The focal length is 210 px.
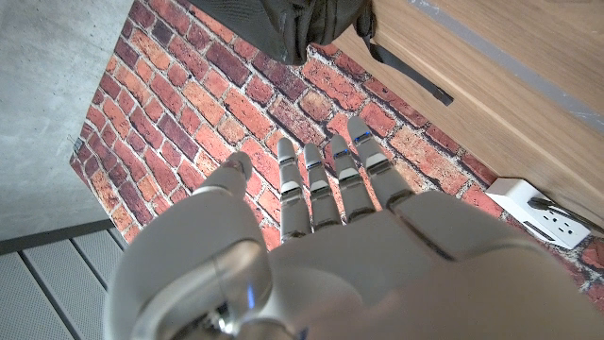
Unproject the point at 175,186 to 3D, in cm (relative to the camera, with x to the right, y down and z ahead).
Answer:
(-40.7, 3.4, 69.7)

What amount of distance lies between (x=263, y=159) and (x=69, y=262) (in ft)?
4.483

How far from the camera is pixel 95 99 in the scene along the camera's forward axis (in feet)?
2.765

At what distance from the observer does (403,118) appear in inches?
20.50

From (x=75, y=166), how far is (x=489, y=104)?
132.1 centimetres

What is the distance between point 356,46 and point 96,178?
1003 mm

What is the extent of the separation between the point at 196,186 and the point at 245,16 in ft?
1.706

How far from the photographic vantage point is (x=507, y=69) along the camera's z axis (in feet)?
0.850

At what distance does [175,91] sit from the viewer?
2.358 ft

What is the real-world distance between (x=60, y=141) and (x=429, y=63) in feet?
4.693

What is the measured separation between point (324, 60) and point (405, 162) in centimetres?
32.7

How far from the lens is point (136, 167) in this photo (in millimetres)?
759

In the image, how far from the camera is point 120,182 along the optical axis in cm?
76.9

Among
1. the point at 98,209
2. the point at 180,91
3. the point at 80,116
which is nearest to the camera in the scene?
the point at 180,91

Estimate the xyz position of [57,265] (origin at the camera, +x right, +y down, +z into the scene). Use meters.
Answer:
(-1.271, 0.439, 1.110)

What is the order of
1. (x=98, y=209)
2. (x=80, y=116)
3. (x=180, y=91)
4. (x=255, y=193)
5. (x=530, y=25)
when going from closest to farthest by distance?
(x=530, y=25) < (x=255, y=193) < (x=180, y=91) < (x=80, y=116) < (x=98, y=209)

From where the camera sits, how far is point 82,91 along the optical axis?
0.886 m

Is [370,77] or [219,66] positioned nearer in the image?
[370,77]

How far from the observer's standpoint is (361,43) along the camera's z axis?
458 millimetres

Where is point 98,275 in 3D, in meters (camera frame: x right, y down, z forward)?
(-1.130, 0.521, 1.192)

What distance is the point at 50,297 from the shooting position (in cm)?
100.9

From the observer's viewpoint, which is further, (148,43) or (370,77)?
(148,43)

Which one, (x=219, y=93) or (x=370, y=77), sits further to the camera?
(x=219, y=93)
